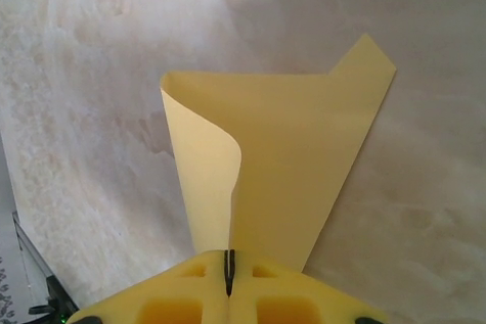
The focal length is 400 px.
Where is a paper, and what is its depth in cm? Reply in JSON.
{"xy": [267, 144], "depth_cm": 14.7}
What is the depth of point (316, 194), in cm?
14.9
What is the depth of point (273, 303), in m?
0.07
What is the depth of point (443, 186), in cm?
11.4
